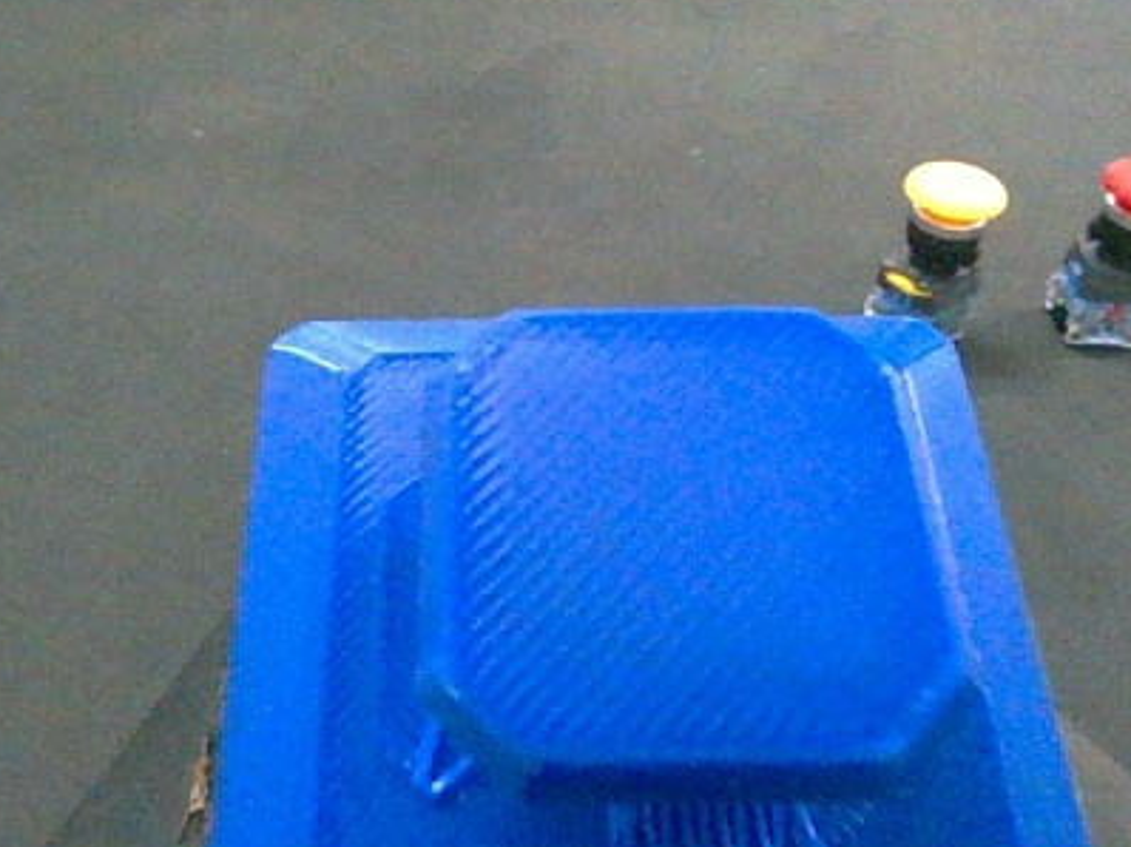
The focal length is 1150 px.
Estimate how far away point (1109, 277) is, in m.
0.48
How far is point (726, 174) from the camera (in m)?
0.63
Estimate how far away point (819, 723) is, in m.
0.06
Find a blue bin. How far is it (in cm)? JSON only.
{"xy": [635, 692], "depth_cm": 6.0}
